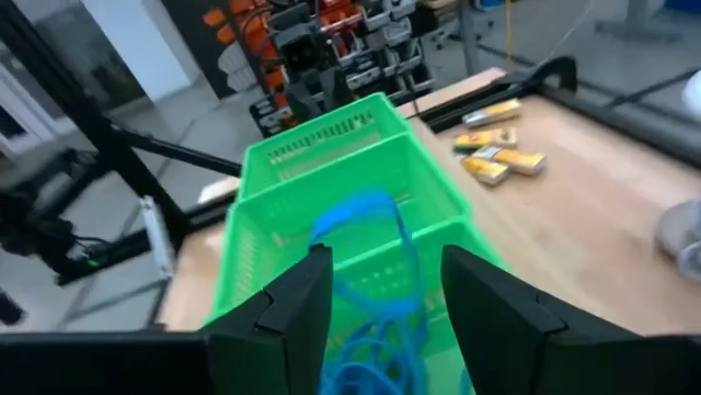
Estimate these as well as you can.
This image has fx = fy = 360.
Given point (106, 74) and point (307, 241), the farther one from the lens is point (106, 74).
The distance from the camera to point (305, 133) comes out to 14.3 inches.
The distance between the lens and point (13, 104) is 170.5 inches.
The estimated depth of point (572, 226) from the camera is 15.5 inches.
The vector from point (307, 241) to point (466, 323) has a length of 8.9 inches.
Going straight from point (13, 104) to point (207, 160) covers 217.6 inches.
Going straight from point (572, 226) to point (305, 133) covers 12.3 inches.
When point (466, 323) and point (207, 160) are compared by distance to the camera, the closer is point (466, 323).
